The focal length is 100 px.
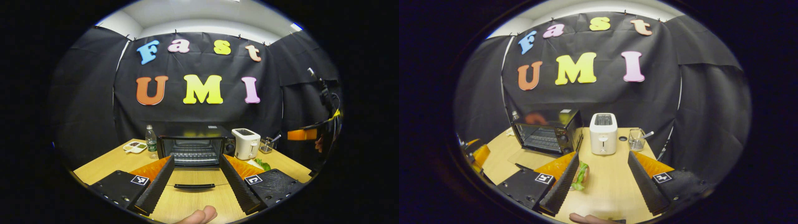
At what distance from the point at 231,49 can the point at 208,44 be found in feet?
0.829

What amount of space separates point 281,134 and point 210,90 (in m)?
0.864

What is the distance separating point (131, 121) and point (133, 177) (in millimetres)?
884

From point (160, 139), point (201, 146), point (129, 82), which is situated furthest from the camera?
point (129, 82)

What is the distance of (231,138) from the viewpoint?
37.0 cm

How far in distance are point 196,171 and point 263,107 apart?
32.47 inches

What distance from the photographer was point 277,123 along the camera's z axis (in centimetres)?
74.3

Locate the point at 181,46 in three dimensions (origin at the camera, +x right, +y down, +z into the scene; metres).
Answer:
(-0.176, -0.776, 0.776)

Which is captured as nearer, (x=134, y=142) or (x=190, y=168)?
(x=190, y=168)

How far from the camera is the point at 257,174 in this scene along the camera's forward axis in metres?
0.073

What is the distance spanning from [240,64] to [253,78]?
20.8 cm

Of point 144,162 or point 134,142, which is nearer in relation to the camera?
point 144,162

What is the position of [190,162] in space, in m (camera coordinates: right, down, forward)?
(-0.036, 0.251, 0.400)

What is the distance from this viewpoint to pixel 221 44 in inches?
32.15

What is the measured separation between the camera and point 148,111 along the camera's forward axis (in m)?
0.772

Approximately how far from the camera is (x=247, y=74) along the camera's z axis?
2.663 ft

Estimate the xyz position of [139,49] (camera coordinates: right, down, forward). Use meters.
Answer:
(-0.638, -0.786, 0.709)

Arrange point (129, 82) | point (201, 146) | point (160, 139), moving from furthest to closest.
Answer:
point (129, 82)
point (201, 146)
point (160, 139)

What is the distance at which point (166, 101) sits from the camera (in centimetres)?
79.1

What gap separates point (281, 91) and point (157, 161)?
1.133 metres

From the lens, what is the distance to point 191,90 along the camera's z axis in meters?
0.816

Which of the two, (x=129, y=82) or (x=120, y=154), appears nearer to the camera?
(x=120, y=154)

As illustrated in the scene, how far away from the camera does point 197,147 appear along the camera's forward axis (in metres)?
0.553
